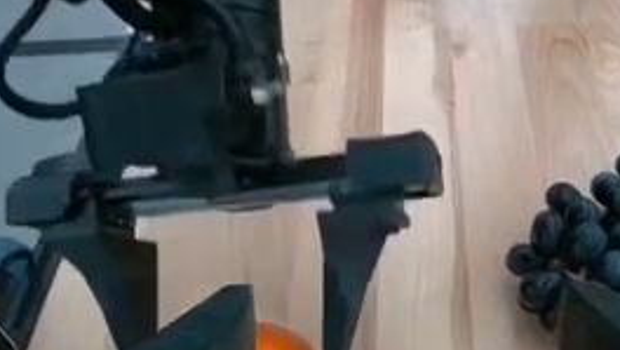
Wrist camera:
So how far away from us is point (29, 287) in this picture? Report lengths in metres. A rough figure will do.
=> Approximately 0.42 metres
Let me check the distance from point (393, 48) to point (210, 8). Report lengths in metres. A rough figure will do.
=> Approximately 0.28 metres
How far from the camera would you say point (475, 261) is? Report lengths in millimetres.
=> Approximately 399 millimetres
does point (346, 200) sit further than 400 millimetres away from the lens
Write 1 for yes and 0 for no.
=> 0
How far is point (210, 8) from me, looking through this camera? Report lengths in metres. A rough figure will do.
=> Approximately 0.27 metres
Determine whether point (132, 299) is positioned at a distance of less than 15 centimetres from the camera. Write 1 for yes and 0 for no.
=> 0
